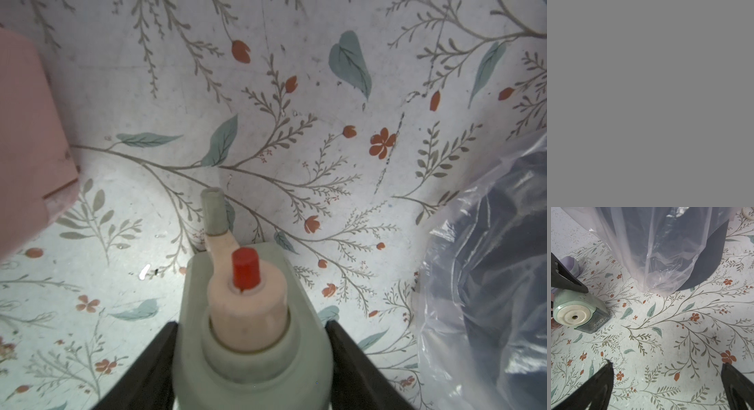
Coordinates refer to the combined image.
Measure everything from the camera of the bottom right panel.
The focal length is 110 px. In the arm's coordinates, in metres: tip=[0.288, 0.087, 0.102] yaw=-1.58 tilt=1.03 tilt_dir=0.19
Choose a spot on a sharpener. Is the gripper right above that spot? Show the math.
Sharpener: at (577, 310)
Where the gripper would land: (688, 375)
Error right in the picture ≈ -0.181 m
Error up in the picture ≈ 0.093 m
Picture right, in the arm's axes = (cos(yaw), sin(yaw)) = (cos(-1.58), sin(-1.58)) = (-0.009, -1.000)
Picture up, in the arm's axes = (-sin(yaw), cos(yaw)) = (1.000, -0.009)
Move = error right × picture right + error up × picture up = -0.181 × (-0.009, -1.000) + 0.093 × (1.000, -0.009) = (0.095, 0.180) m
Goal = tip + move = (0.288, 0.087) + (0.095, 0.180) = (0.383, 0.267) m
Distance to move = √(0.095² + 0.180²) = 0.204 m
Lined up (within 0.02 m)? 0.204 ≥ 0.02, so no
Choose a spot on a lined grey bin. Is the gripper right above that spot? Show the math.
Lined grey bin: at (665, 250)
Where the gripper would land: (688, 375)
Error right in the picture ≈ 0.004 m
Error up in the picture ≈ 0.113 m
Picture right, in the arm's axes = (cos(yaw), sin(yaw)) = (cos(-1.58), sin(-1.58)) = (-0.009, -1.000)
Picture up, in the arm's axes = (-sin(yaw), cos(yaw)) = (1.000, -0.009)
Move = error right × picture right + error up × picture up = 0.004 × (-0.009, -1.000) + 0.113 × (1.000, -0.009) = (0.113, -0.005) m
Goal = tip + move = (0.288, 0.087) + (0.113, -0.005) = (0.401, 0.082) m
Distance to move = √(0.113² + (-0.005)²) = 0.113 m
Lined up (within 0.02 m)? 0.113 ≥ 0.02, so no
